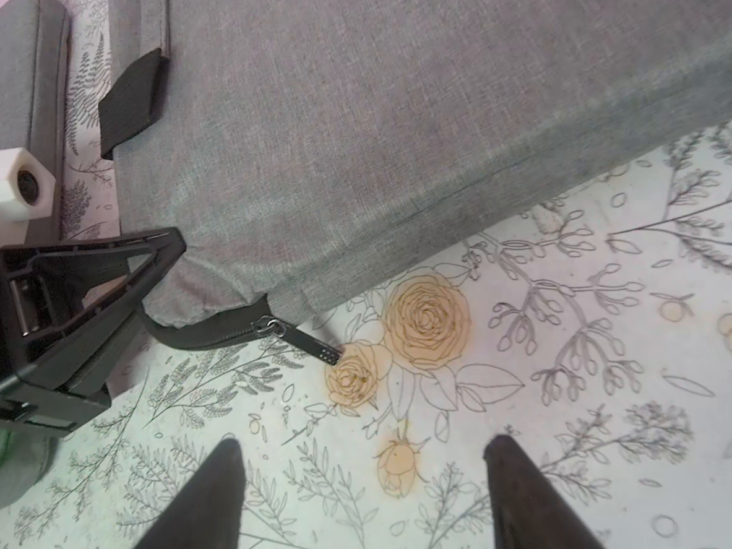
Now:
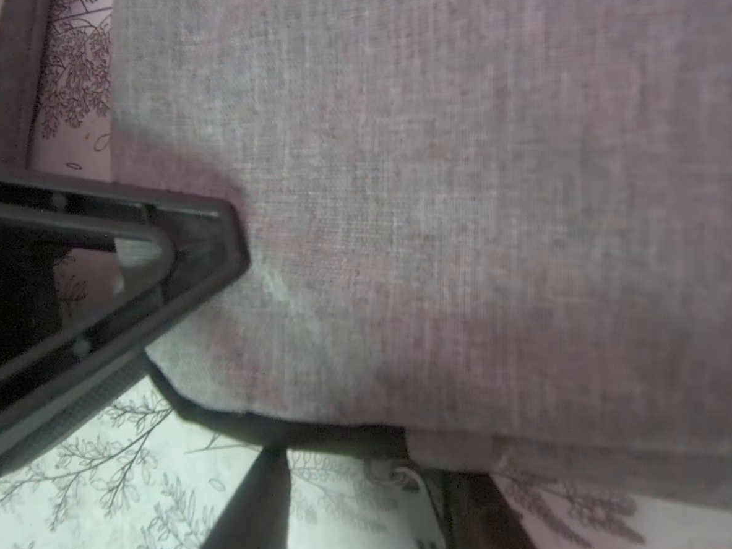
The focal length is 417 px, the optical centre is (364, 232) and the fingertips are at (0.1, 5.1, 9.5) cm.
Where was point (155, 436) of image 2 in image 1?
[127, 428]
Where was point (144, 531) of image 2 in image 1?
[126, 485]
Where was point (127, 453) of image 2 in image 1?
[114, 447]
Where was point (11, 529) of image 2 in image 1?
[52, 537]
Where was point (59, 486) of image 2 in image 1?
[79, 491]
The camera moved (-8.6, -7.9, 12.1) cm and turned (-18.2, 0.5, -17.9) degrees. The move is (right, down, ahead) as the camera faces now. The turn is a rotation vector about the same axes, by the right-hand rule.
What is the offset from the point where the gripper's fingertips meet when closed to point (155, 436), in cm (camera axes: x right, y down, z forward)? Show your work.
Match in image 1: (127, 428)
Lens distortion: small
Corrected for the turn = (127, 428) rotated by (18.2, -0.5, 17.9) degrees = (111, 210)
Disparity in y = 210 - 436 = -226 px
Pixels from centre = 210 - 232 = -22 px
Depth = (focal length · move down - pixels from centre · move ahead) / disparity = (417 · (-7.9) - (-22) · 12.1) / (-226) = (-3294.3 - (-266.2)) / (-226) = -3028.1 / (-226) = 13.4 cm
Right of the camera ≈ -6.7 cm
Down from the camera ≈ 6.1 cm
Offset = (right, down, depth) - fingertips = (-6.7, 6.1, 13.4) - (0.1, 5.1, 9.5) = (-6.8, 1.0, 3.9) cm
Between the fingers? no
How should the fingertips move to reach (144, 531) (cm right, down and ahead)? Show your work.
Match in image 1: (126, 485)
Lens distortion: small
Corrected for the turn = (126, 485) rotated by (18.2, -0.5, 17.9) degrees = (104, 257)
Disparity in y = 257 - 531 = -274 px
Pixels from centre = 257 - 232 = 25 px
Depth = (focal length · move down - pixels from centre · move ahead) / disparity = (417 · (-7.9) - 25 · 12.1) / (-274) = (-3294.3 - 302.5) / (-274) = -3596.8 / (-274) = 13.1 cm
Right of the camera ≈ -6.9 cm
Down from the camera ≈ 8.8 cm
Offset = (right, down, depth) - fingertips = (-6.9, 8.8, 13.1) - (0.1, 5.1, 9.5) = (-7.0, 3.7, 3.6) cm
Between the fingers? no
